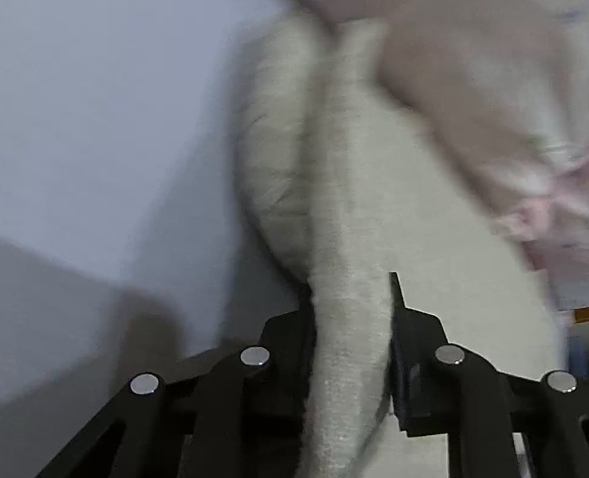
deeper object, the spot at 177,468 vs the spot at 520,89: The spot at 520,89
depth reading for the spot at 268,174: 5 in
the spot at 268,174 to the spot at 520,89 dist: 8 in
